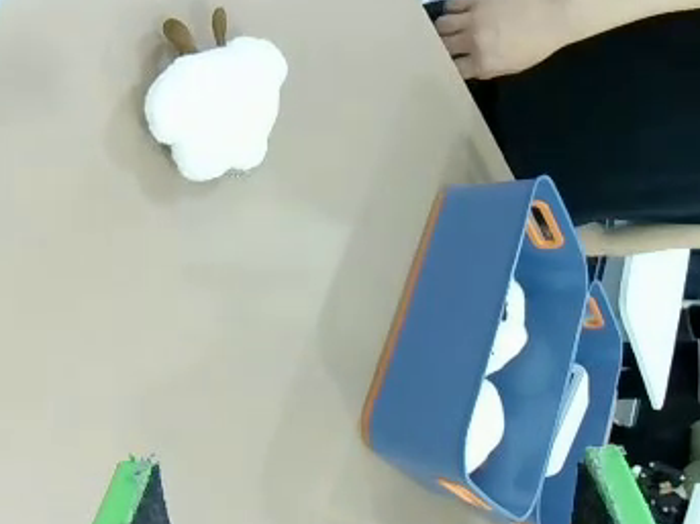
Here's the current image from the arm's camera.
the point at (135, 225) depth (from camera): 39 cm.
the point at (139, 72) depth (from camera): 38 cm.
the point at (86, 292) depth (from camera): 36 cm.
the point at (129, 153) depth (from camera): 38 cm.
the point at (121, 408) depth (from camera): 38 cm.
